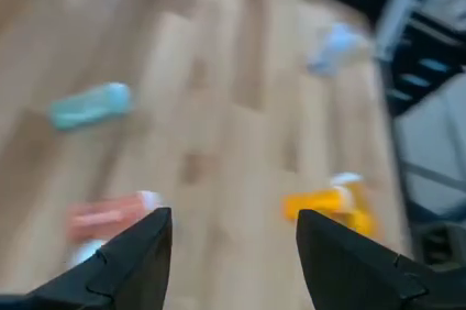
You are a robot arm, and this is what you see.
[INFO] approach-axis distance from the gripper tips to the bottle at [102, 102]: 0.21 m
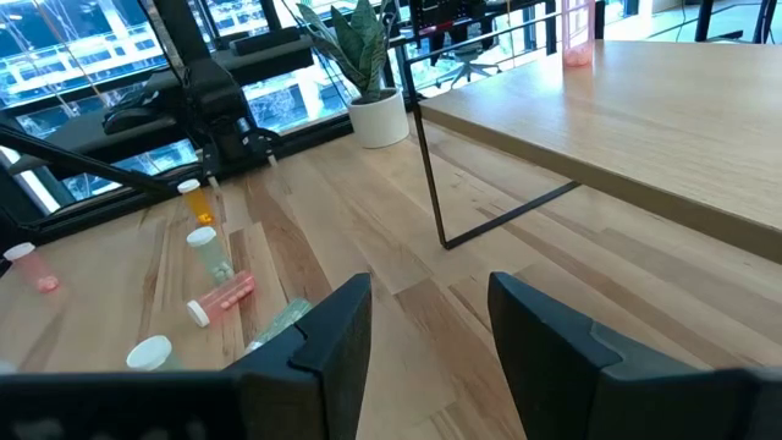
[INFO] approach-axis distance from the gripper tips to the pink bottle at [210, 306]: 0.22 m
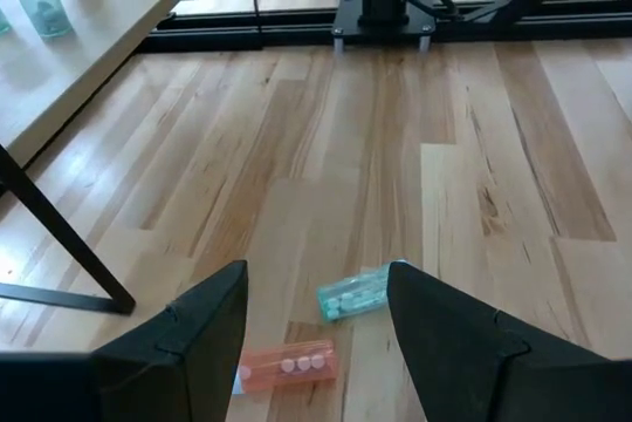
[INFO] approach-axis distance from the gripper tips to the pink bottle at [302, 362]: 0.08 m
